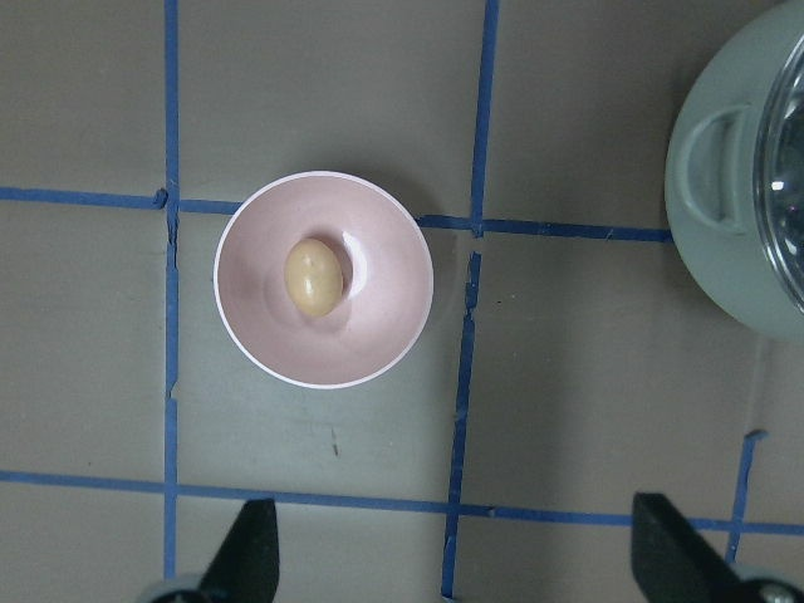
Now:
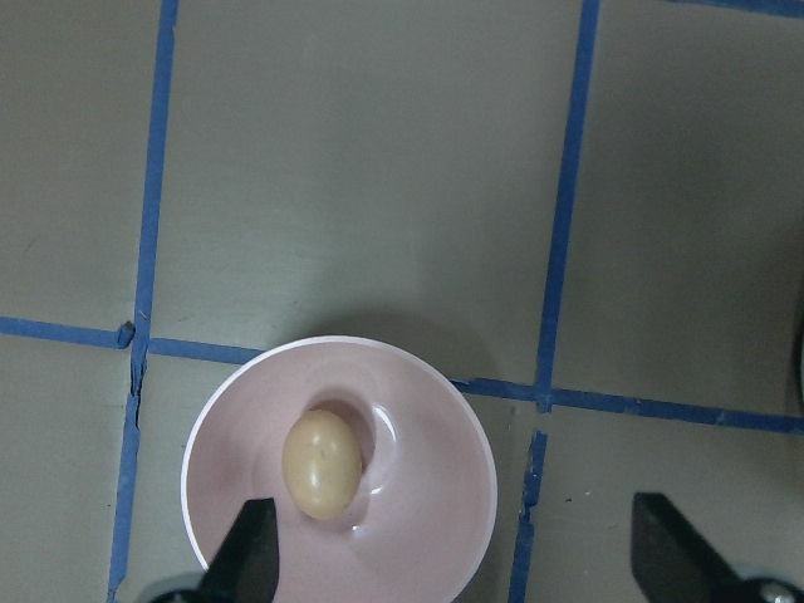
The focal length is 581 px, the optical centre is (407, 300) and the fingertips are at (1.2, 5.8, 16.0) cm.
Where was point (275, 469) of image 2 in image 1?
[281, 288]
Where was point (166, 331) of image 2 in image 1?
[191, 193]
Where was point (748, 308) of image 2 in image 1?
[627, 149]
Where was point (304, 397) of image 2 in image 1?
[298, 232]
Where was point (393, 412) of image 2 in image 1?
[364, 242]
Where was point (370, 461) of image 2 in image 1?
[350, 280]
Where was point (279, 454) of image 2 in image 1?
[282, 276]
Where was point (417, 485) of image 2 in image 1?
[385, 294]
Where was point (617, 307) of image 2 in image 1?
[529, 153]
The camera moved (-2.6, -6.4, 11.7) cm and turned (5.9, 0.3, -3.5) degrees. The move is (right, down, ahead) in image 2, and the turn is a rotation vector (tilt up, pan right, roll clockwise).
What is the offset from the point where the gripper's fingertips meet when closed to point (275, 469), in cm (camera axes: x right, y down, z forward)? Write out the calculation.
Match in image 1: (281, 288)
Lens distortion: small
With the camera's turn undone = (281, 288) rotated by (-5.9, -0.3, 3.5) degrees = (277, 340)
Shift in y = 340 - 469 = -129 px
Pixels from centre = 340 - 300 = 40 px
Depth = (focal length * move down - pixels from centre * move ahead) / shift = (581 * (-6.4) - 40 * 11.7) / (-129) = (-3718.4 - 468) / (-129) = -4186.4 / (-129) = 32.5 cm
Right of the camera = (x - centre x) * depth / focal length = (275 - 407) * 32.5 / 581 = -7.4 cm
Down from the camera = (y - centre y) * depth / focal length = (469 - 300) * 32.5 / 581 = 9.5 cm
Offset = (right, down, depth) - fingertips = (-7.4, 9.5, 32.5) - (1.2, 5.8, 16.0) = (-8.6, 3.7, 16.5) cm
Is that point where the fingertips would close? no
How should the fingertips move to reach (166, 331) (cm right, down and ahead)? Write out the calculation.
Match in image 1: (191, 193)
Lens distortion: small
With the camera's turn undone = (191, 193) rotated by (-5.9, -0.3, 3.5) degrees = (196, 241)
Shift in y = 241 - 331 = -90 px
Pixels from centre = 241 - 300 = -59 px
Depth = (focal length * move down - pixels from centre * move ahead) / shift = (581 * (-6.4) - (-59) * 11.7) / (-90) = (-3718.4 - (-690.3)) / (-90) = -3028.1 / (-90) = 33.6 cm
Right of the camera = (x - centre x) * depth / focal length = (166 - 407) * 33.6 / 581 = -13.9 cm
Down from the camera = (y - centre y) * depth / focal length = (331 - 300) * 33.6 / 581 = 1.8 cm
Offset = (right, down, depth) - fingertips = (-13.9, 1.8, 33.6) - (1.2, 5.8, 16.0) = (-15.1, -4.0, 17.6) cm
Is that point where the fingertips would close? no
